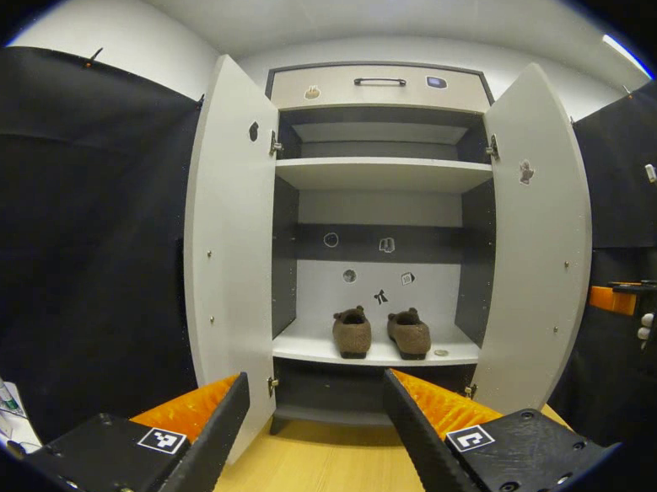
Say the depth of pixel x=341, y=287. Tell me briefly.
Pixel x=341, y=287 sits about 77.6 cm away.
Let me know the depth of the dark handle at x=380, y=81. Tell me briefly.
Roughly 49.1 cm from the viewpoint.
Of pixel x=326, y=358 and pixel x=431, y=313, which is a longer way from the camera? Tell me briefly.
Pixel x=431, y=313, by depth.
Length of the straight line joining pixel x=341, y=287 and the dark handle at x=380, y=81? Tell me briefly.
roughly 63.3 cm
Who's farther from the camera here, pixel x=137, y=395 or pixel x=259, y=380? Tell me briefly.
Pixel x=137, y=395, it's more distant.
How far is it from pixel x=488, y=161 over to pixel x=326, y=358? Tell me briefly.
Estimated: 59.8 cm.
